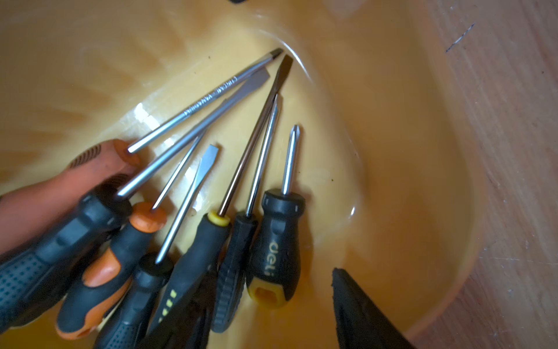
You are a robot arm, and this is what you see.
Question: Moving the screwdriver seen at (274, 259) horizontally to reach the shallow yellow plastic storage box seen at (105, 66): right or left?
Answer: left

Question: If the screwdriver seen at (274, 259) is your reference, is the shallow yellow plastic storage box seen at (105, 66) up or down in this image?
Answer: up

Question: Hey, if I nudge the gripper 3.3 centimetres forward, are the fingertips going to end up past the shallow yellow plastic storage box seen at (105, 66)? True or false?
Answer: false

